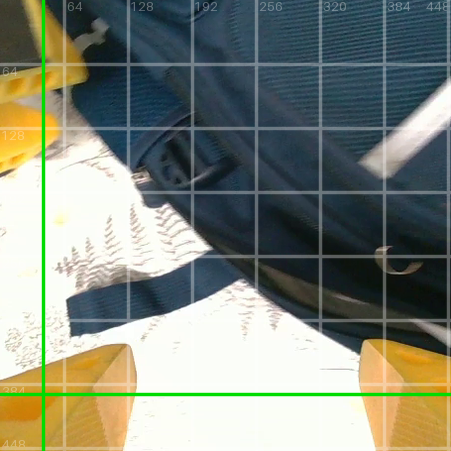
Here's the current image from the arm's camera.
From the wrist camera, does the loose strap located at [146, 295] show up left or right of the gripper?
left
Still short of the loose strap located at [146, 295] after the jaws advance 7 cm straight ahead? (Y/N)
Y
